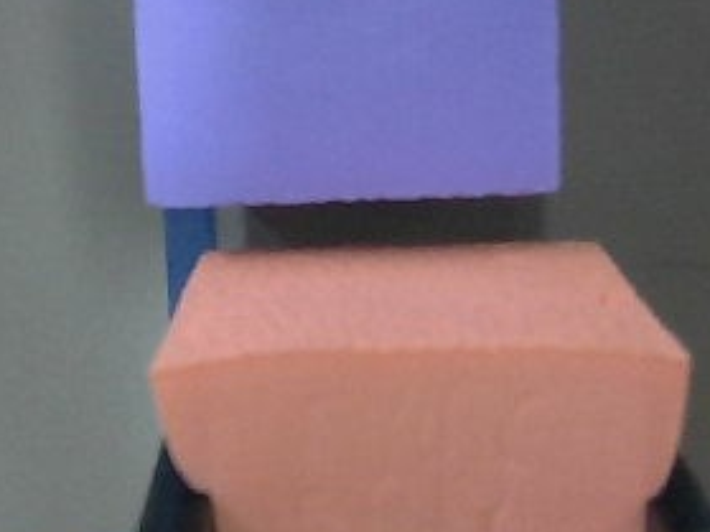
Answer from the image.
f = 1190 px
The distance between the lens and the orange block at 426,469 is 133 mm.
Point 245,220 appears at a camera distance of 231 mm.
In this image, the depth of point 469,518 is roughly 134 mm.
